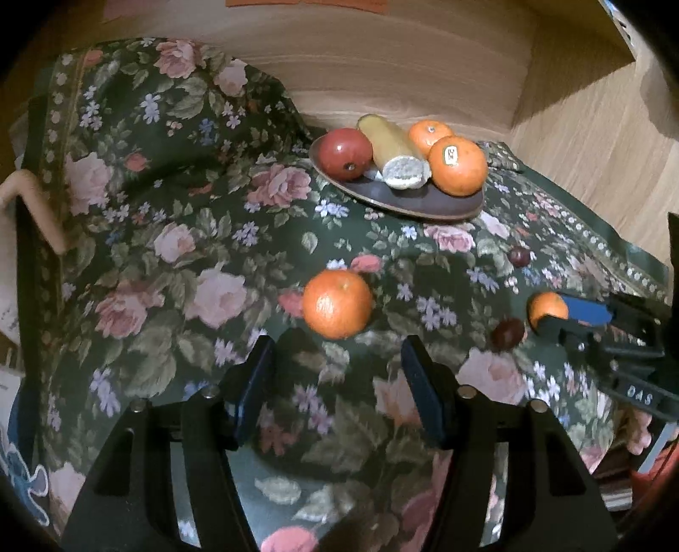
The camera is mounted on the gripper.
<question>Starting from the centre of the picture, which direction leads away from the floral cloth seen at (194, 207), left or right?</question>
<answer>right</answer>
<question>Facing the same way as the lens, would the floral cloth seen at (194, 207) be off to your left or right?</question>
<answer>left</answer>
